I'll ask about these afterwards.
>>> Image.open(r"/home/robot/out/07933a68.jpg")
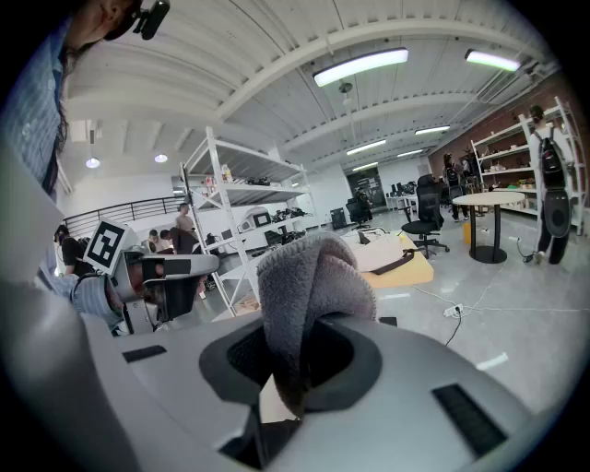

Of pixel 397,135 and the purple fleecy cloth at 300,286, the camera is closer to the purple fleecy cloth at 300,286.
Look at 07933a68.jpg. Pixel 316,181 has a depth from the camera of 6.0 metres.
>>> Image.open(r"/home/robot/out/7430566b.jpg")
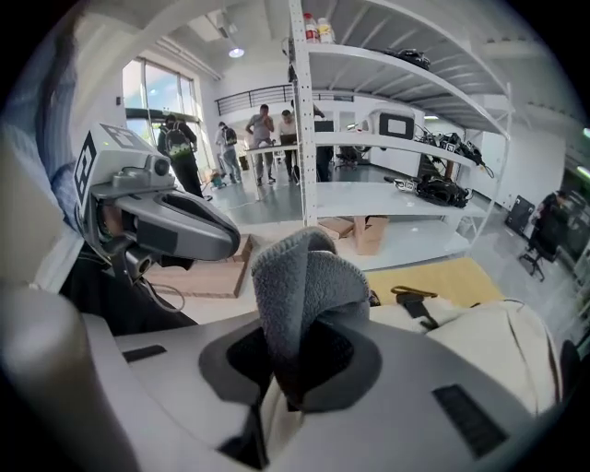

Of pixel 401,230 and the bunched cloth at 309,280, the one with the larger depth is pixel 401,230.
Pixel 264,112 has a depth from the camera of 2.2 metres.
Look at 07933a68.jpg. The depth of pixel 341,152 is 4.3 metres.
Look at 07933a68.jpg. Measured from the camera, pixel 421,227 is 1.6 metres away.
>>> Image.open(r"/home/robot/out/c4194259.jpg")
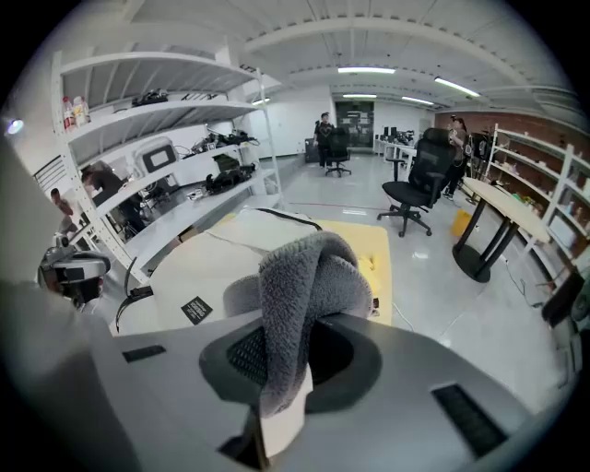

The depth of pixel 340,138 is 2.9 metres.
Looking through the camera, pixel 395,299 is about 0.9 metres away.
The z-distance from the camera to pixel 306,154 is 4.7 metres.
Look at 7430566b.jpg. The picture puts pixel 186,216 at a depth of 0.1 metres.
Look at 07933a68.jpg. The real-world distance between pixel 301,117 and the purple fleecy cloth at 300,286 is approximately 3.3 metres.
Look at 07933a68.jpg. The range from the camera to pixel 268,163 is 1.8 metres.
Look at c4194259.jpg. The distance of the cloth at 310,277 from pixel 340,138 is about 3.9 metres.
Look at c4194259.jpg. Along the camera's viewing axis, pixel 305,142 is 4.5 metres out.
